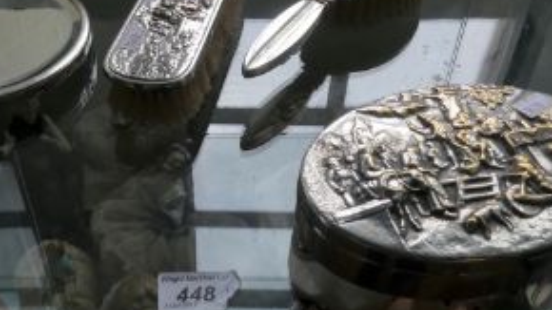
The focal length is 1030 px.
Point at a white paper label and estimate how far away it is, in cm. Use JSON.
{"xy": [197, 293], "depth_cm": 47.4}
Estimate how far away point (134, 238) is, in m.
0.50
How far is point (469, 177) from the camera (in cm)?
48.0
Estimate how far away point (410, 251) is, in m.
0.45
